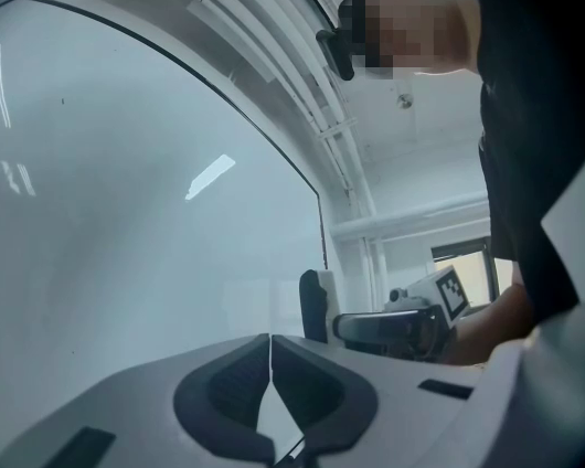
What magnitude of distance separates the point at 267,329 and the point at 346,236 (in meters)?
1.893

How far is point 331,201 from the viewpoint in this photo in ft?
7.981

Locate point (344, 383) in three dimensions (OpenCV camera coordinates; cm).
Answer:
(2.3, 5.8, 5.1)

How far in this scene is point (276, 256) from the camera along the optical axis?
1.233ft

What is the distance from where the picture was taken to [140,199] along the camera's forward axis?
6.00 inches

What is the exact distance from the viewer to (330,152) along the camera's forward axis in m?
1.757

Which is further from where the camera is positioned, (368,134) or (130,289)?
(368,134)

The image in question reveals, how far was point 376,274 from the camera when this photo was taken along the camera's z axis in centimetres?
192.1

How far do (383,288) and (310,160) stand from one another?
1.729 meters

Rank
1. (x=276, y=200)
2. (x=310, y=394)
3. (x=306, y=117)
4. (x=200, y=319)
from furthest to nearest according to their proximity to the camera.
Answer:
(x=306, y=117) → (x=276, y=200) → (x=200, y=319) → (x=310, y=394)

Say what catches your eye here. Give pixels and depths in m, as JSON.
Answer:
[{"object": "whiteboard", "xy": [116, 213], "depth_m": 0.124}]

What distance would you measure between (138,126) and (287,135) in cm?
160.9

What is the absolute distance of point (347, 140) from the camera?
1664 millimetres

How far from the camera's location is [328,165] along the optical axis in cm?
254.4

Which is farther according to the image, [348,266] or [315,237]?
[348,266]

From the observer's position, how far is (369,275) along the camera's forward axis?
6.251 feet

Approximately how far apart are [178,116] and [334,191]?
99.48 inches

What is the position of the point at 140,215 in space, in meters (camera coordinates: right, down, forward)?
(-0.176, -0.026, 0.149)
